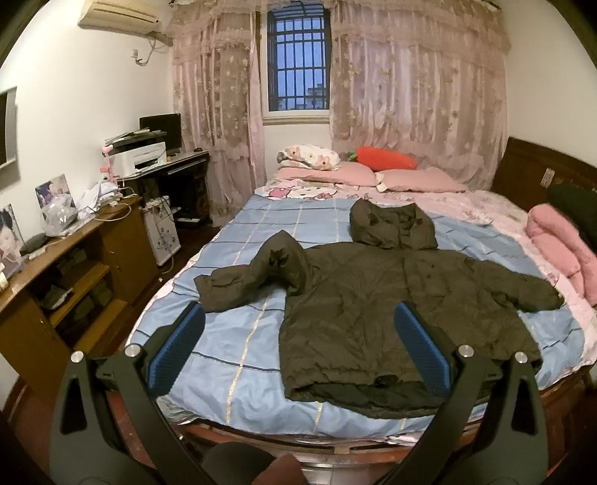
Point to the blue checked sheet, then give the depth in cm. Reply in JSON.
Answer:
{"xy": [231, 336], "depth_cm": 43.3}

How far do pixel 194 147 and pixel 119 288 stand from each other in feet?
4.769

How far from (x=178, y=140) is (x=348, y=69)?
5.377 ft

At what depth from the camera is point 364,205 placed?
2.585 feet

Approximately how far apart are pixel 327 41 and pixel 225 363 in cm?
218.9

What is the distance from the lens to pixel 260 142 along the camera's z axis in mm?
1790

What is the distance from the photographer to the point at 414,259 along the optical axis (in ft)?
2.092

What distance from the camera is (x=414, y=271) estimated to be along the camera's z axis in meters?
0.600

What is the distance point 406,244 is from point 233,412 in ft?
2.128

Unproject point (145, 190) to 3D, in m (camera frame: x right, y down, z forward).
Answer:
(-1.047, -0.326, 1.297)

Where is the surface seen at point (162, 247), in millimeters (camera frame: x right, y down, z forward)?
(-984, 74, 1452)

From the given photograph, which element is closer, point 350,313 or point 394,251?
point 350,313

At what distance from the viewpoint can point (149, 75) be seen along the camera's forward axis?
4.268 feet

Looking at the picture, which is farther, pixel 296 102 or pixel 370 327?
pixel 296 102

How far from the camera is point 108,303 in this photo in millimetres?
1023

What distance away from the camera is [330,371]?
306mm

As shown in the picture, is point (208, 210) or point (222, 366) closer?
point (222, 366)

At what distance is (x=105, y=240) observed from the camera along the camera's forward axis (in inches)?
34.16
